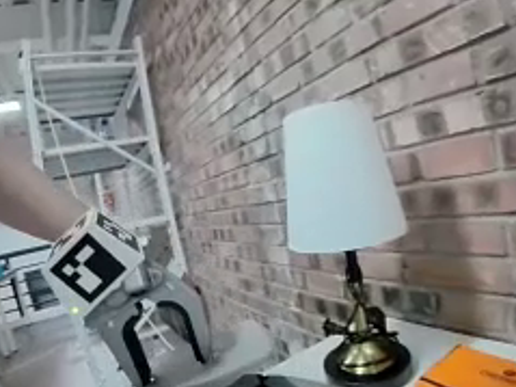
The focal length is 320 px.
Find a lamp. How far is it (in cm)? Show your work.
Location: (342, 193)
Opposite edges: (290, 248), (383, 243)
Apparent size = sqrt((383 - 290)^2 + (248 - 243)^2) = 93 px
Actual size ≈ 7.0 cm
Depth = focal length * actual size / apparent size = 320 * 7.0 / 93 = 24.1 cm
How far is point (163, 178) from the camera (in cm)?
99.1
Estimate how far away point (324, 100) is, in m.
0.404
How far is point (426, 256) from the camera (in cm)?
33.3
